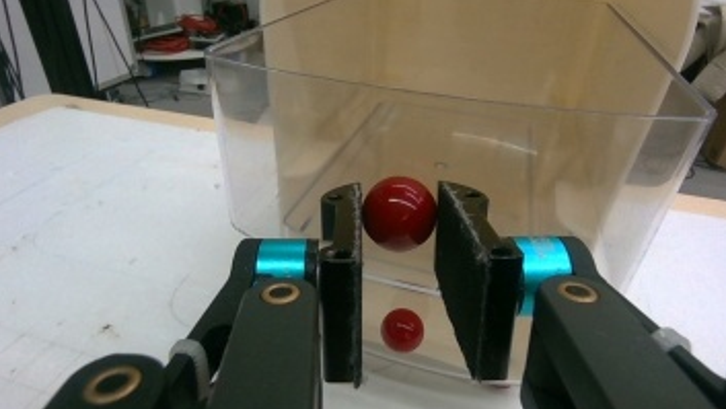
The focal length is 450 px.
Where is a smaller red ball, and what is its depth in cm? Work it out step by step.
Pixel: (402, 329)
Edge pixels: (402, 309), (402, 352)
Span in the image = 352 - 309 = 43 px
Physical span: about 1.7 cm
Depth = focal length * physical span / span in the image = 450 * 1.7 / 43 = 17.8 cm
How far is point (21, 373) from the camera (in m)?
0.219
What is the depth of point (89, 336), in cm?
23.9
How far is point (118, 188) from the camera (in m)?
0.367
